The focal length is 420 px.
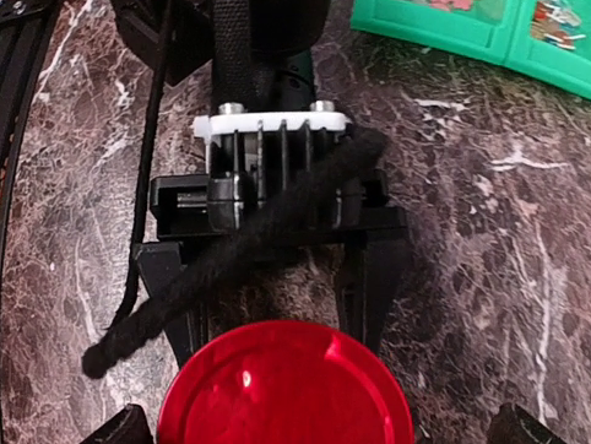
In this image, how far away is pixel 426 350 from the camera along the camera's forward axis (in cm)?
22.4

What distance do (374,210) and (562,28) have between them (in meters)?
0.324

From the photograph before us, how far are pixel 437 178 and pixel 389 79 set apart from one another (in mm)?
87

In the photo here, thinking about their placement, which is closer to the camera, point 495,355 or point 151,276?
point 151,276

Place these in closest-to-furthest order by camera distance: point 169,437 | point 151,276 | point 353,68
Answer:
point 169,437, point 151,276, point 353,68

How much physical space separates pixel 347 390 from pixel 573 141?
0.302m

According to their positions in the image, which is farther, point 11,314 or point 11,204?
point 11,204

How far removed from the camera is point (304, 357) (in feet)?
0.318

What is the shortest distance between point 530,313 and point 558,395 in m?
0.057

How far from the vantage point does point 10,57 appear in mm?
304

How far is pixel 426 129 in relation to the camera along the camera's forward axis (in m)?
0.280

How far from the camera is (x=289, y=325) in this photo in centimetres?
9.9

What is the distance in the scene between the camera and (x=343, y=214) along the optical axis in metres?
0.094

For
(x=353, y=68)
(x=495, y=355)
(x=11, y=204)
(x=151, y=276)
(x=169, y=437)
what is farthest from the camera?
(x=353, y=68)

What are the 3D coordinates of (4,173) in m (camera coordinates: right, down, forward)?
(-0.219, -0.036, 0.262)

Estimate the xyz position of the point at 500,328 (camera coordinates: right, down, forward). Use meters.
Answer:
(0.124, 0.065, 0.228)

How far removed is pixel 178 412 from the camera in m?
0.091

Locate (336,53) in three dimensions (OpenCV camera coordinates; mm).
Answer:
(31, -130, 305)

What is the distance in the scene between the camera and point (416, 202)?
25.8cm

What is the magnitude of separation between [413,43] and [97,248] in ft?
0.922

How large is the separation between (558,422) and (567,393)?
0.065 ft

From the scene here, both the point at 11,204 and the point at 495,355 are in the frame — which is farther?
the point at 11,204

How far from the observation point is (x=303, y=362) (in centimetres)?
9.7
